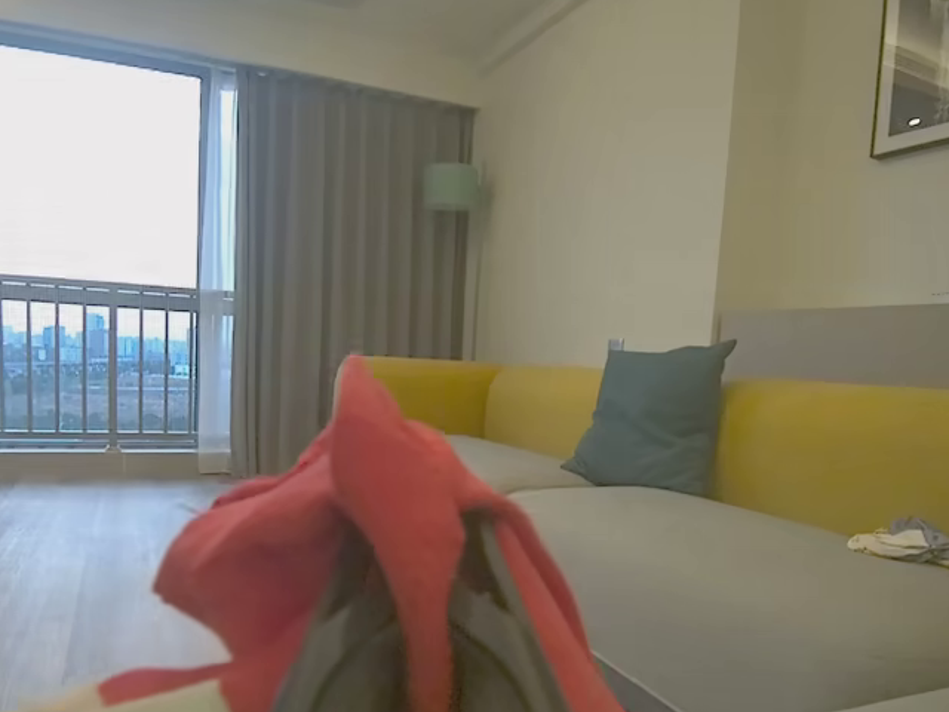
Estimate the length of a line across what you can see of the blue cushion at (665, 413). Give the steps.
Actual span ≈ 37.0 cm
Opposite edges: (597, 401), (720, 423)
Span in pixels = √((720 - 597)² + (423 - 401)²) = 125 px
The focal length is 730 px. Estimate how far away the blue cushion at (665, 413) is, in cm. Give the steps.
Distance from the camera = focal length · actual span / span in pixels = 730 · 37.0 / 125 = 216.1 cm
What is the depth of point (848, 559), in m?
1.263
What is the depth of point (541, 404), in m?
2.727
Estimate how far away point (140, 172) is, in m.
3.457
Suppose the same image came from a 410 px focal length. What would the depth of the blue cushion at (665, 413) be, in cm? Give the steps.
Distance from the camera = focal length · actual span / span in pixels = 410 · 37.0 / 125 = 121.4 cm
